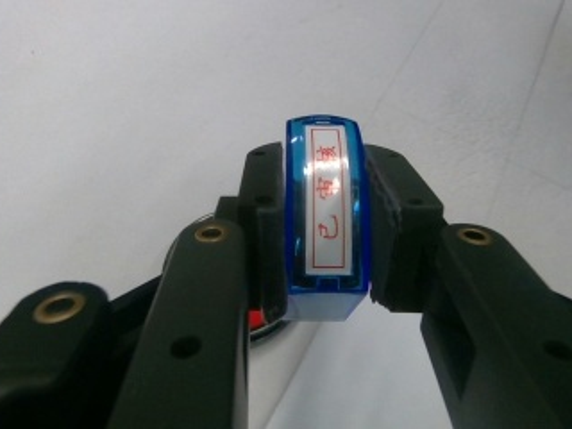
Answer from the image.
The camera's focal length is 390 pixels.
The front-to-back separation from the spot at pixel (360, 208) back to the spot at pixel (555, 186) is 13.8 cm.
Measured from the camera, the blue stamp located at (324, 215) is 10.1 cm away.
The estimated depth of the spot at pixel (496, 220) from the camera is 22.4 cm.
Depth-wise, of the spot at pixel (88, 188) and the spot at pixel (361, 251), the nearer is the spot at pixel (361, 251).
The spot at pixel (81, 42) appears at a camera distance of 27.6 cm.
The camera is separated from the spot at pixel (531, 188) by 23.8 cm.
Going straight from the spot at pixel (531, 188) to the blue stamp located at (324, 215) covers 19.9 cm.
